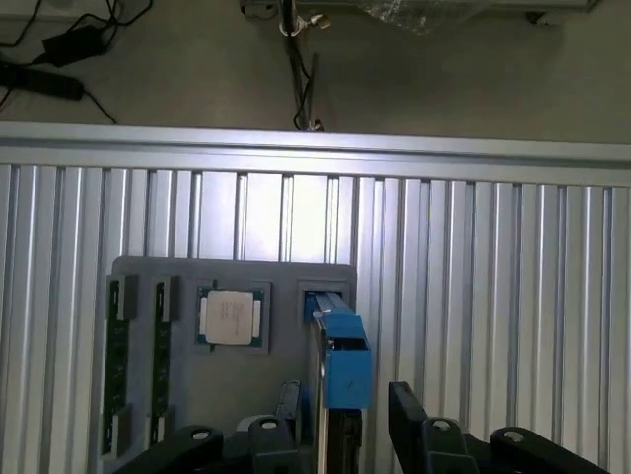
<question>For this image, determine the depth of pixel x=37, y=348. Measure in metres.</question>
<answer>0.330 metres</answer>
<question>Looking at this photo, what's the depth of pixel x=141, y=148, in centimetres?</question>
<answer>33.5 centimetres</answer>
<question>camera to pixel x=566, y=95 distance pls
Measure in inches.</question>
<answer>47.4 inches</answer>
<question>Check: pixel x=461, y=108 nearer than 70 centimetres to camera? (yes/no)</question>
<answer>no</answer>
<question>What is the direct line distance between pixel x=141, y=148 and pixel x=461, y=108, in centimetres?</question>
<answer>110.0 centimetres</answer>
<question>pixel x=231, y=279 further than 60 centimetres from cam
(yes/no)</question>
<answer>no</answer>
